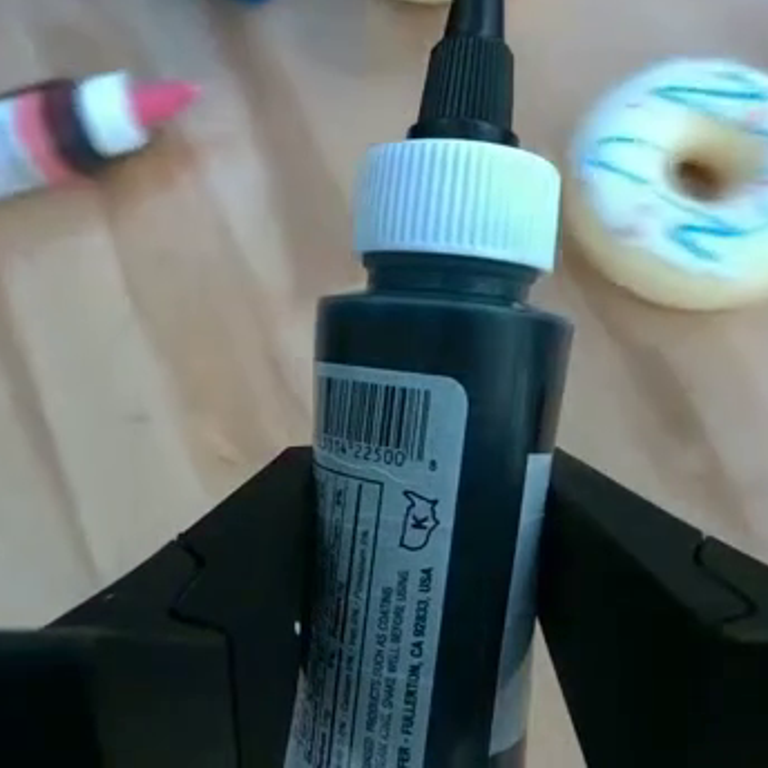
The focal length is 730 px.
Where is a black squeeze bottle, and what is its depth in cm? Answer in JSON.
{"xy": [443, 356], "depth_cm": 8.2}
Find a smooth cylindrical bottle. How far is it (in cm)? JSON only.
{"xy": [41, 135], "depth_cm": 25.6}
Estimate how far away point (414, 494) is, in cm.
8.4
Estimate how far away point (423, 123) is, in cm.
9.1
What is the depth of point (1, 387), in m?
0.263
